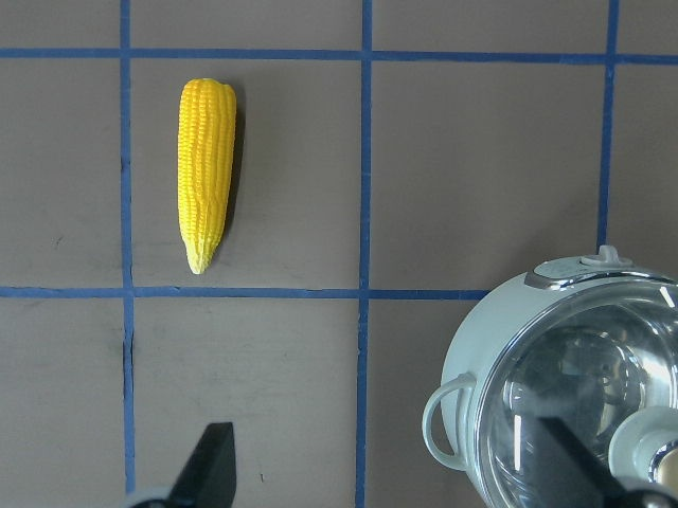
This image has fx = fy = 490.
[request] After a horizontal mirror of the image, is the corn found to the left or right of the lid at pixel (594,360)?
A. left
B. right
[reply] B.
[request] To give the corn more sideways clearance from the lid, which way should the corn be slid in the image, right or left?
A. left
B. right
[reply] A.
